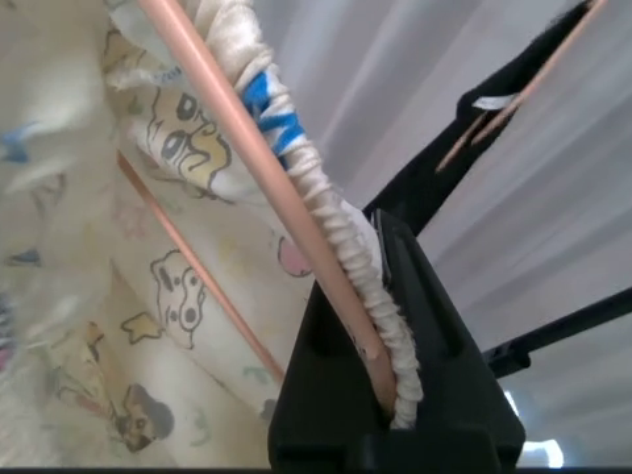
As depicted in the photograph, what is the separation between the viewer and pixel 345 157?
1.169 metres

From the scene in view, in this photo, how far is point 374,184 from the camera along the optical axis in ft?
3.752

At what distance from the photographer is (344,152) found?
1163 mm

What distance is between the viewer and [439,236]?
3.783ft
